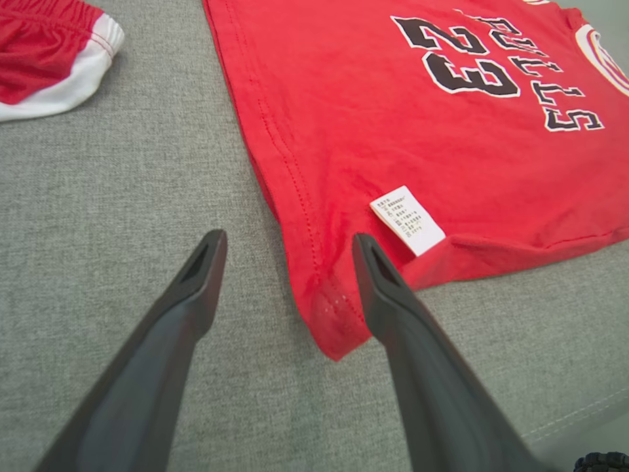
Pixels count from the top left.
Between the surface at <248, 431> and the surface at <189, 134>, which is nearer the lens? the surface at <248, 431>
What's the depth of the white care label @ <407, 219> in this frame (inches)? 5.6 inches
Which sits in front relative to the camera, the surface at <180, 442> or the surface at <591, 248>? the surface at <180, 442>
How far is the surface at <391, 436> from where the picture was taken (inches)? 4.9 inches
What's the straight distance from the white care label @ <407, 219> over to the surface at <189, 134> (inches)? 4.2 inches
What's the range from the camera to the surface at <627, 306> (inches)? 7.6 inches
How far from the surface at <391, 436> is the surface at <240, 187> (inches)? 4.6 inches
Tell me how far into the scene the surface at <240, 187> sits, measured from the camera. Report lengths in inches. 5.5 inches
